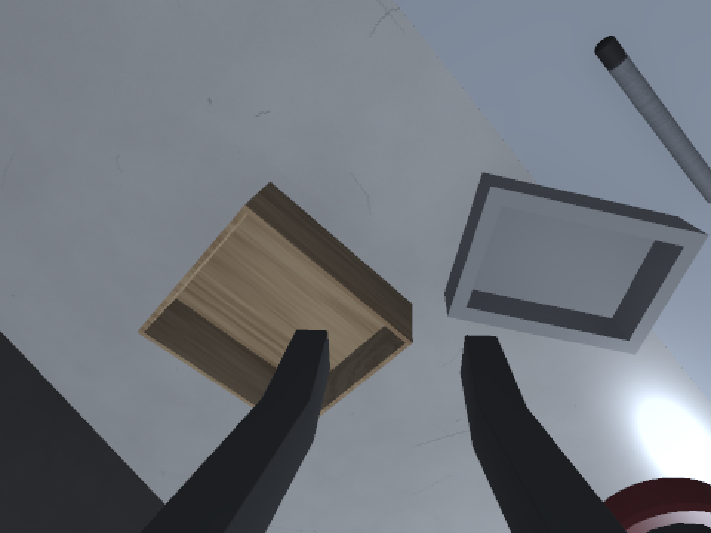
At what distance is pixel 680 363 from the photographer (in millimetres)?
213

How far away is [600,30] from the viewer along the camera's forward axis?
15.1cm

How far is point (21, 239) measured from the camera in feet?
0.74

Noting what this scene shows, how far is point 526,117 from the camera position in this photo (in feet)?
0.55

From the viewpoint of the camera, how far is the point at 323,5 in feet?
0.53

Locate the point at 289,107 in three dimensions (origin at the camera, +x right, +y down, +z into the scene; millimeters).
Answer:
(-27, -67, 180)

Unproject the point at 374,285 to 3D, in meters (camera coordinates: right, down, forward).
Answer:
(0.010, 0.009, 0.200)

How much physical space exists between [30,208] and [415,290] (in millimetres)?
190

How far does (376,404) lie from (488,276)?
0.352ft

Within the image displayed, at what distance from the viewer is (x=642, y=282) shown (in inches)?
7.28

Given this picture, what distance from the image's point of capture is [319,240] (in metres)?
0.19

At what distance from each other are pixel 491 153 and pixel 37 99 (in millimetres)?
195

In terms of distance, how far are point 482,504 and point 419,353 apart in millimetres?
139

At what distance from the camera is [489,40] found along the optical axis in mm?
158
